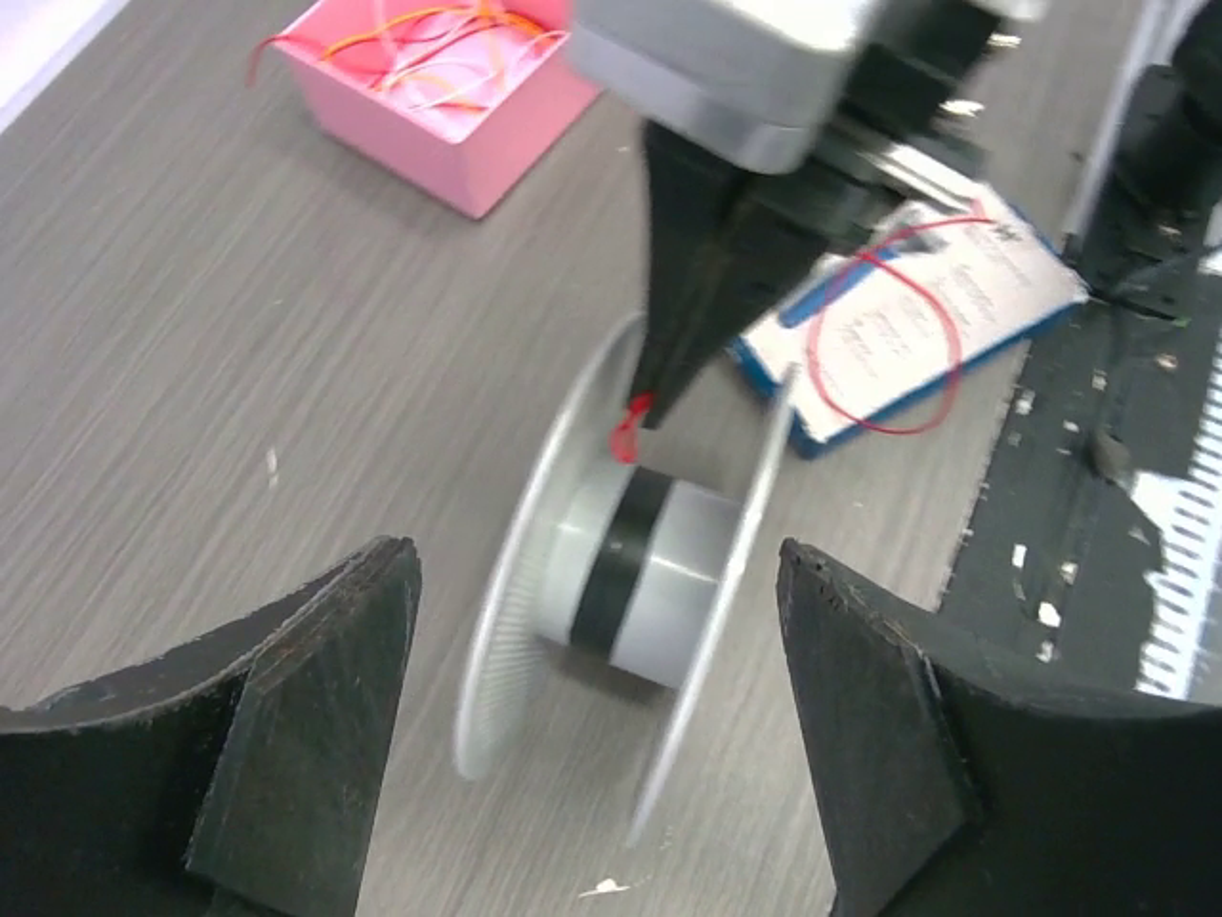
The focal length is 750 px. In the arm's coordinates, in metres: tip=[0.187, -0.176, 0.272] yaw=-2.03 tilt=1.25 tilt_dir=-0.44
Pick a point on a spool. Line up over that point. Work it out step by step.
Spool: at (621, 562)
Where the gripper would land: (614, 649)
Error right in the image ≈ 0.004 m
Error up in the image ≈ 0.029 m
Image right, in the arm's axes = (cos(yaw), sin(yaw)) = (cos(-2.03), sin(-2.03)) = (-0.443, -0.896)
Image up, in the arm's axes = (-sin(yaw), cos(yaw)) = (0.896, -0.443)
Move = error right * image right + error up * image up = 0.004 * (-0.443, -0.896) + 0.029 * (0.896, -0.443) = (0.024, -0.016) m
Goal = tip + move = (0.187, -0.176) + (0.024, -0.016) = (0.211, -0.192) m
Length of the move = sqrt(0.024^2 + (-0.016)^2) = 0.029 m
Lined up before the move (within 0.02 m)? 0.029 >= 0.02, so no
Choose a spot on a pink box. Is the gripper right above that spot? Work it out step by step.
Pink box: at (464, 153)
Where the gripper would land: (614, 649)
Error right in the image ≈ -0.086 m
Error up in the image ≈ 0.287 m
Image right, in the arm's axes = (cos(yaw), sin(yaw)) = (cos(-2.03), sin(-2.03)) = (-0.443, -0.896)
Image up, in the arm's axes = (-sin(yaw), cos(yaw)) = (0.896, -0.443)
Move = error right * image right + error up * image up = -0.086 * (-0.443, -0.896) + 0.287 * (0.896, -0.443) = (0.295, -0.050) m
Goal = tip + move = (0.187, -0.176) + (0.295, -0.050) = (0.482, -0.226) m
Length of the move = sqrt(0.295^2 + (-0.050)^2) = 0.299 m
Lined up (within 0.02 m)? 0.299 >= 0.02, so no
